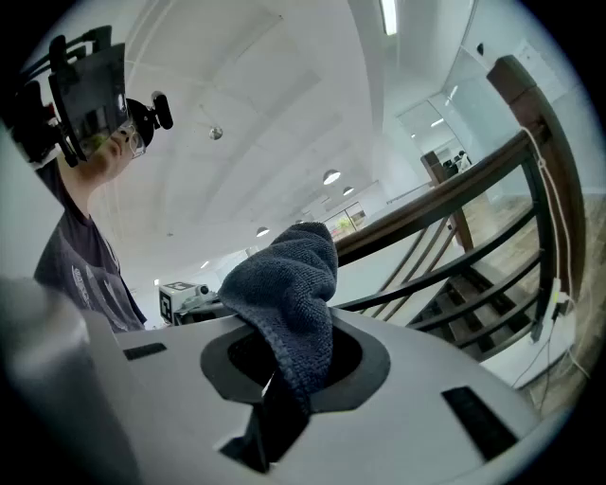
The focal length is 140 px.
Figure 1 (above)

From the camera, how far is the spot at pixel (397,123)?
About 194 cm
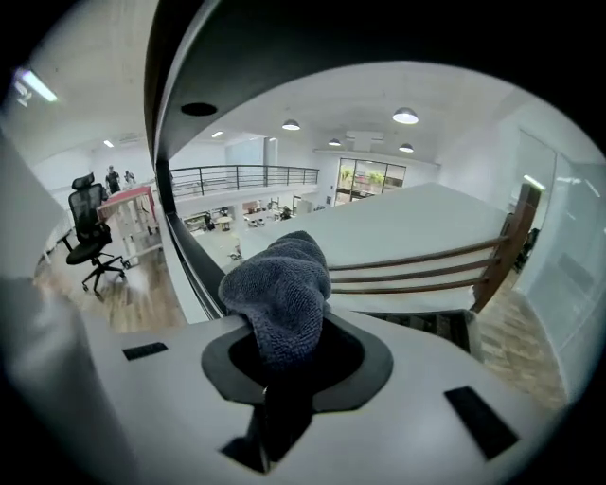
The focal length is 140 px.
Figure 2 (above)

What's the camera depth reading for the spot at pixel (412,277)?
About 120 cm
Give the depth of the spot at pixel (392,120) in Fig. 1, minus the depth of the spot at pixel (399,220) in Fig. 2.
77 cm
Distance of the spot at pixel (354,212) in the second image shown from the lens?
About 146 cm
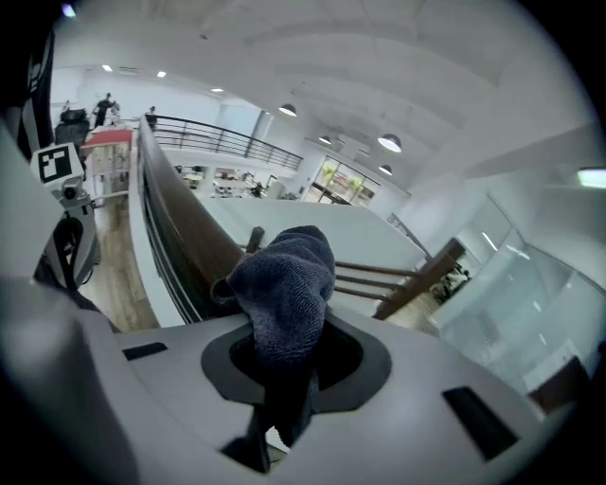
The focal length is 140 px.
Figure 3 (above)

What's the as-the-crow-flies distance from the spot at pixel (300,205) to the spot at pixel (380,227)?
About 95 cm
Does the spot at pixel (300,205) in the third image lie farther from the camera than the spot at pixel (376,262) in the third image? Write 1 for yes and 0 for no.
1
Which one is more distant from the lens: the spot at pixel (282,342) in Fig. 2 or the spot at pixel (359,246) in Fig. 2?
The spot at pixel (359,246) in Fig. 2
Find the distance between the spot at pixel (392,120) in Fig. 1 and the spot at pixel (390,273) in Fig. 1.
About 276 cm
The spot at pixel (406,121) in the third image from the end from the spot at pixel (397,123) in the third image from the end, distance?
About 20 cm
